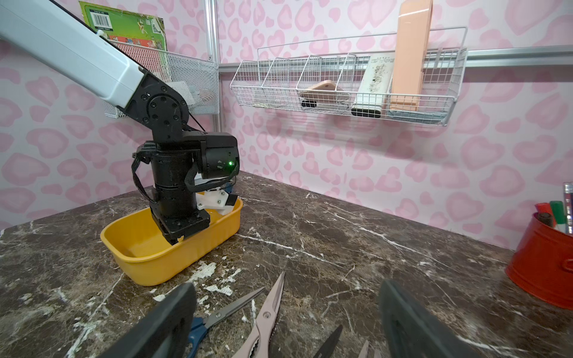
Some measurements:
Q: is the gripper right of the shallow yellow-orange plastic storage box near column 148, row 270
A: yes
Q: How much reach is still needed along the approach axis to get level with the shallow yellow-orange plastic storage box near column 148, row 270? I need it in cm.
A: about 15.5 cm
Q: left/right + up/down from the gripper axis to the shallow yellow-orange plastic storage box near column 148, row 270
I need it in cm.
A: left: 21.3 cm, down: 17.0 cm
